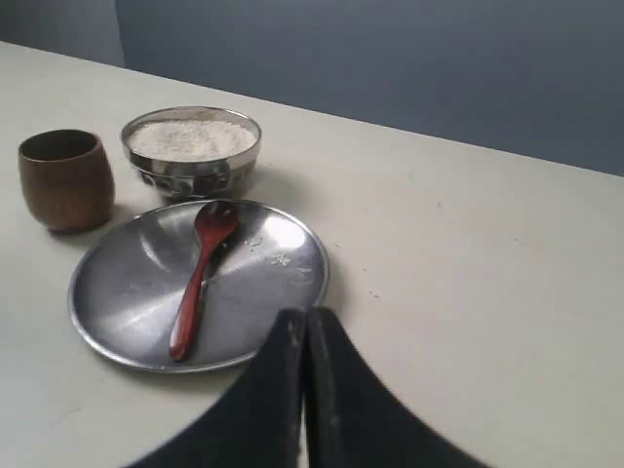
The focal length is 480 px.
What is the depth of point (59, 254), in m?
0.42
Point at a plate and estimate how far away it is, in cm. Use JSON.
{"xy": [269, 268], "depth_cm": 41.1}
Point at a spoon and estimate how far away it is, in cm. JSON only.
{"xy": [217, 218], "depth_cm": 44.5}
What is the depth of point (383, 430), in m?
0.07
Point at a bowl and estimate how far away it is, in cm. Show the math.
Location: (215, 177)
Edge pixels: (125, 153), (258, 153)
Apparent size = 258 - 125 = 133 px
Real size ≈ 12.5 cm
Distance from the camera = focal length × real size / apparent size = 480 × 12.5 / 133 = 45.1 cm
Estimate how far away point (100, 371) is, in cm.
32.1
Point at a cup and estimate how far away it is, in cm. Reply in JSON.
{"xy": [68, 185], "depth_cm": 40.4}
